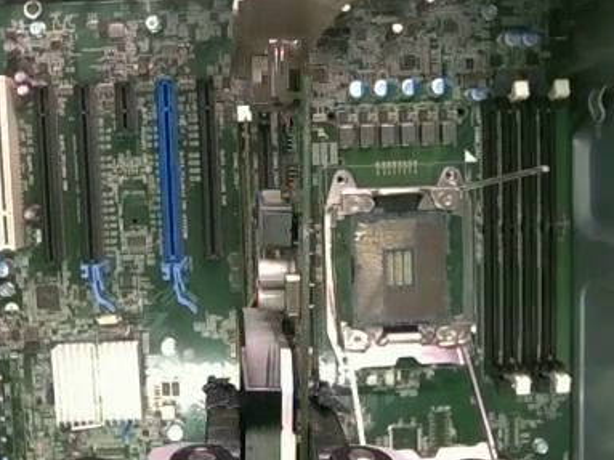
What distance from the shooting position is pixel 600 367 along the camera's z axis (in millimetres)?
326

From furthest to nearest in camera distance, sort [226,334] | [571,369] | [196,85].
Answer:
[571,369] > [226,334] > [196,85]

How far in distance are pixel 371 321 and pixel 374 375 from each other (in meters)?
0.03

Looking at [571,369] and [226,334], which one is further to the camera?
[571,369]

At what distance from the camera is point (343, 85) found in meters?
0.32

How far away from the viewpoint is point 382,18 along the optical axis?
12.54 inches

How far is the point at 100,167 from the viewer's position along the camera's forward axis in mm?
312

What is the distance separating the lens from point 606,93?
1.010 ft

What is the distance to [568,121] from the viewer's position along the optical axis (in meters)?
0.34

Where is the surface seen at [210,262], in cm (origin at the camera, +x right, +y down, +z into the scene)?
(-5.0, 1.6, 32.3)

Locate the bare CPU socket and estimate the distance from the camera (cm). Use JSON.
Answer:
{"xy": [396, 250], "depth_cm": 33.2}

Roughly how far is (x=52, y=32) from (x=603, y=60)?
0.875 feet

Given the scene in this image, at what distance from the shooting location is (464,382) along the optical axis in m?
0.34

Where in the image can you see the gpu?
(274,302)

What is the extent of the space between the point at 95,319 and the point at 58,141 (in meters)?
0.09

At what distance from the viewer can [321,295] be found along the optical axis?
1.084ft

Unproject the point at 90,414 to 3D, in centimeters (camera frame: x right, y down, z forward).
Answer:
(-11.2, 9.6, 31.9)

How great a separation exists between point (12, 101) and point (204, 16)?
0.10 meters

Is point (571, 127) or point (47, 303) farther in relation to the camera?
point (571, 127)
